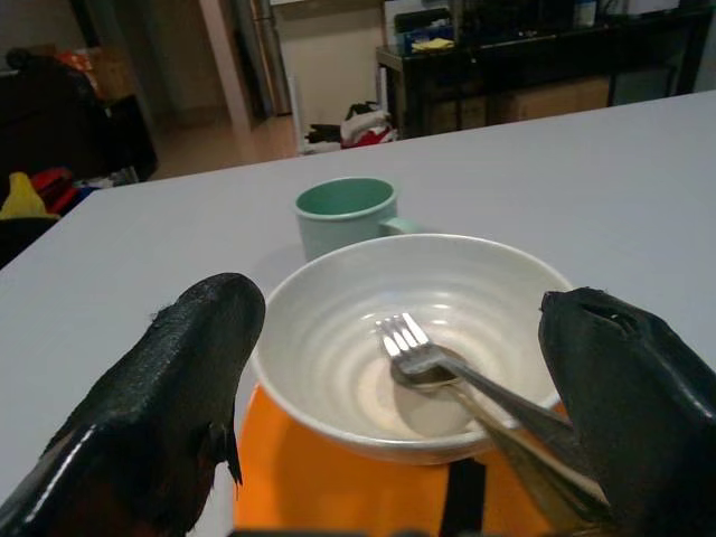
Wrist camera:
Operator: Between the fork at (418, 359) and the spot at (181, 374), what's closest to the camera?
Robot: The spot at (181, 374) is the nearer one.
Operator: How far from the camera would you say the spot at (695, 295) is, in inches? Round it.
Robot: Looks like 13 inches.
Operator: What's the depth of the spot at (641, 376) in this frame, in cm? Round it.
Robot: Depth: 7 centimeters.
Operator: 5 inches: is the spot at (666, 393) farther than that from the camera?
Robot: No
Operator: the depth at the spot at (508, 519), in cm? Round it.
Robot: Roughly 20 centimeters from the viewpoint.
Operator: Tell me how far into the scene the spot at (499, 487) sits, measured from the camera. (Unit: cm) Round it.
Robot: The spot at (499, 487) sits about 21 centimeters away.
